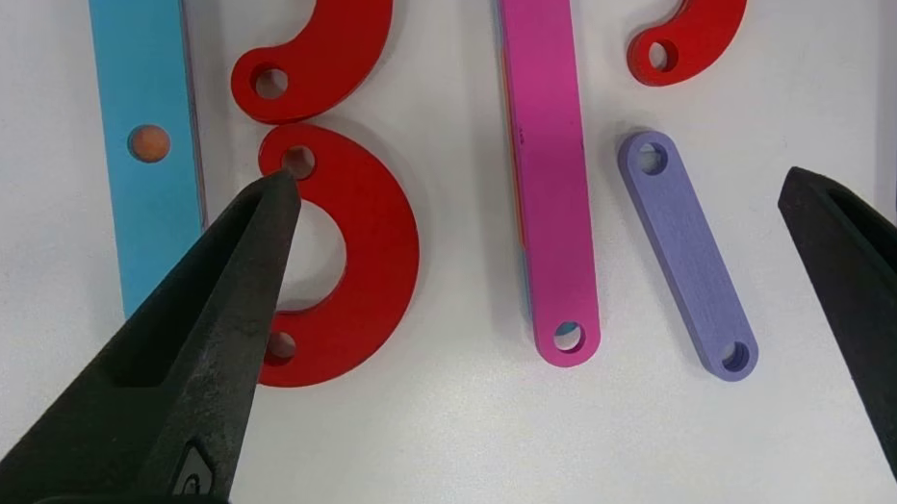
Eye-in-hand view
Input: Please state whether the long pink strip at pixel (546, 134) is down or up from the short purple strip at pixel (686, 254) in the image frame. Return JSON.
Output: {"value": "up"}
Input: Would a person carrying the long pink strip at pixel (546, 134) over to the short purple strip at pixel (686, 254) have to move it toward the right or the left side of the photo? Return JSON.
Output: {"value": "right"}
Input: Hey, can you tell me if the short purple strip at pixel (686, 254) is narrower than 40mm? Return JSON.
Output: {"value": true}
